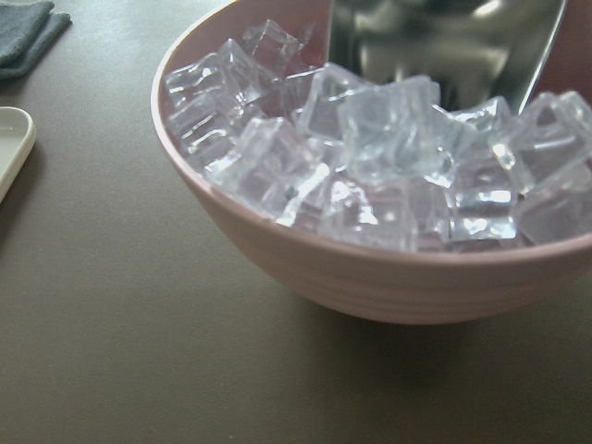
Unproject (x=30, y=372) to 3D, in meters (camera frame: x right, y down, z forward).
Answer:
(-0.129, 0.072, 0.208)

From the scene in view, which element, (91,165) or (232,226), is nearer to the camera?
(232,226)

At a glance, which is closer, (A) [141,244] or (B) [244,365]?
(B) [244,365]

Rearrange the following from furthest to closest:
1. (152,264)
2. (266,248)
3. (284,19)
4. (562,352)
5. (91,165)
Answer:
(91,165)
(152,264)
(284,19)
(562,352)
(266,248)

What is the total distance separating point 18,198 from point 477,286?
280mm

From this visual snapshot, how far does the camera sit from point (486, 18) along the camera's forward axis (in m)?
0.19

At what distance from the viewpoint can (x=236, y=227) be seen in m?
0.13

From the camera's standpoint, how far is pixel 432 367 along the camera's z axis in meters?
0.20

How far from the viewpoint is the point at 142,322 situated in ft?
0.72

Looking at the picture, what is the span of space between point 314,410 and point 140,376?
83mm

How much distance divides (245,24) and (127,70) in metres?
0.18

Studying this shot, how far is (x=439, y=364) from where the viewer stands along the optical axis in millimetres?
195

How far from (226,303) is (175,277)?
34 mm

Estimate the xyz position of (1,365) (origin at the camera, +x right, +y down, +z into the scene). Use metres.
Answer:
(-0.145, 0.070, 0.211)

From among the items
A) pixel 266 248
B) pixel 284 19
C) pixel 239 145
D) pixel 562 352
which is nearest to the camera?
pixel 266 248

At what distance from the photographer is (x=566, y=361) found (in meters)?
0.19

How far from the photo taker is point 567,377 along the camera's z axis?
0.615 feet

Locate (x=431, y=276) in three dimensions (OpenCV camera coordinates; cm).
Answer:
(3.4, 1.3, 10.7)

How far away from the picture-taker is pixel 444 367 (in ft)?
0.64

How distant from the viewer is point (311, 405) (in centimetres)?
18.9

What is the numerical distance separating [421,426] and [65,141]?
0.29 metres

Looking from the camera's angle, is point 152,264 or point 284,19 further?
point 152,264

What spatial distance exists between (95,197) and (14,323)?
0.09m
